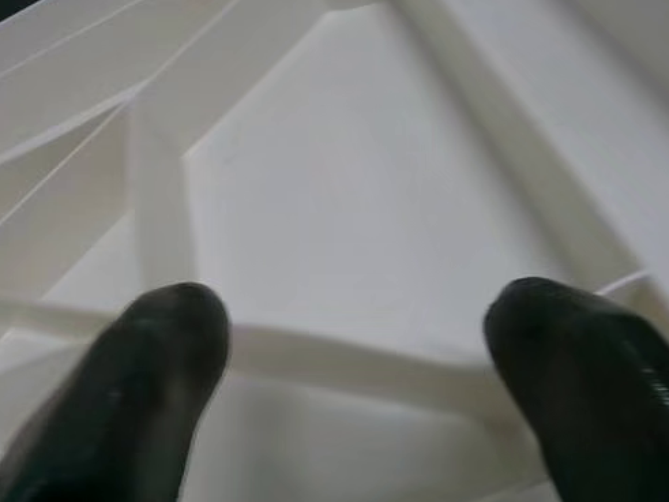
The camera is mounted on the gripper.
> i need the depth for point (x=386, y=193)
I'd say 7.0 in.
> What is the depth value of point (x=34, y=217)?
The depth is 7.9 in.
> farther from camera: point (x=613, y=52) or point (x=466, y=430)?
Point (x=613, y=52) is deeper.
> Measure how far point (x=206, y=156) and point (x=466, y=430) are from each other.
My estimate is 5.9 in.
